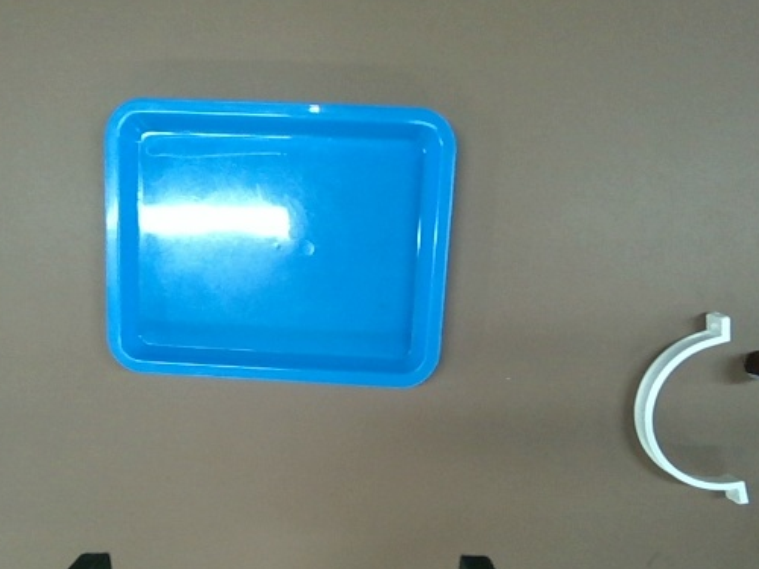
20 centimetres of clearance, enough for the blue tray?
no
